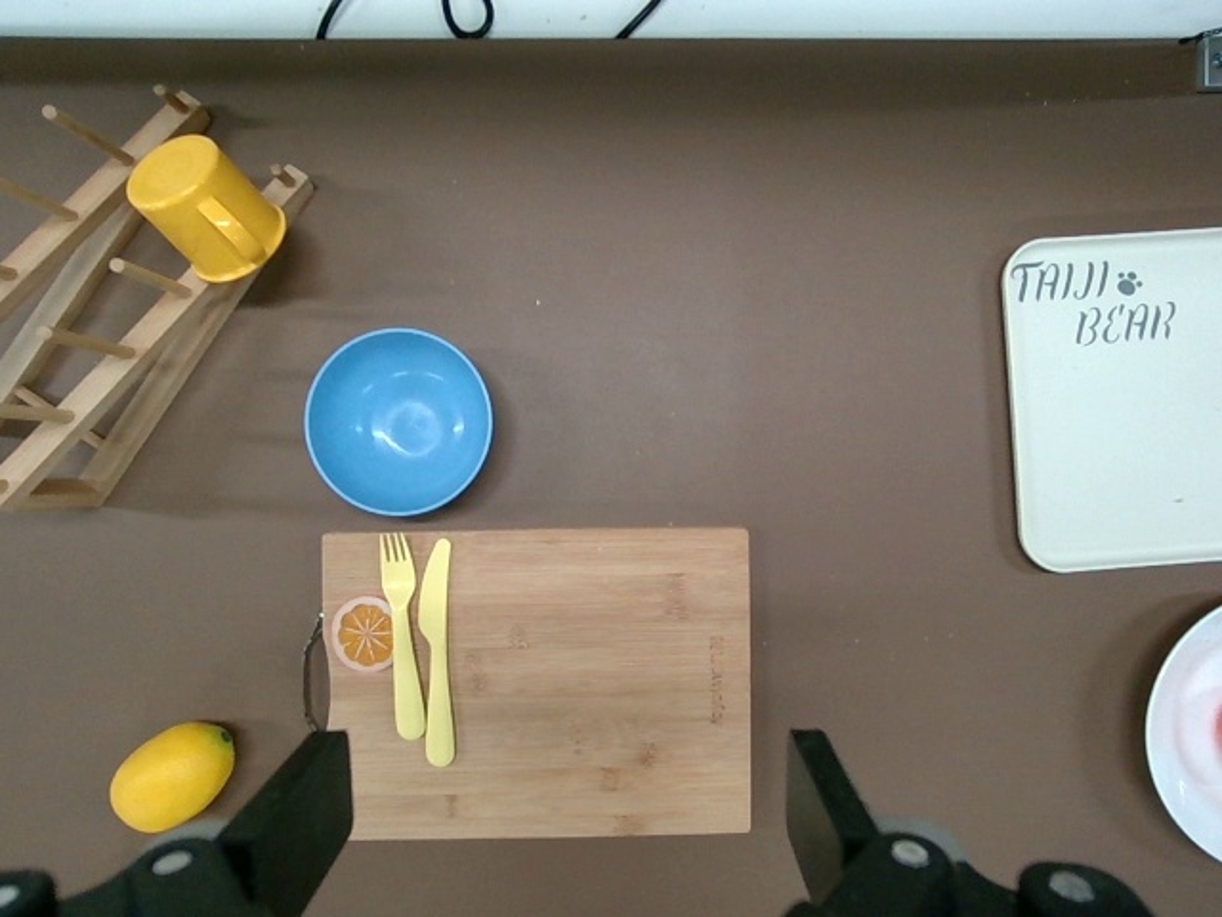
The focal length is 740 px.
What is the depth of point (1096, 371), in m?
0.593
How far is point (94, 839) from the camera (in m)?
0.575
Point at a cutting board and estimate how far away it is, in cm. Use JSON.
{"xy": [571, 661], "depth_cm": 57.0}
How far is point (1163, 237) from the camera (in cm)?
59.5
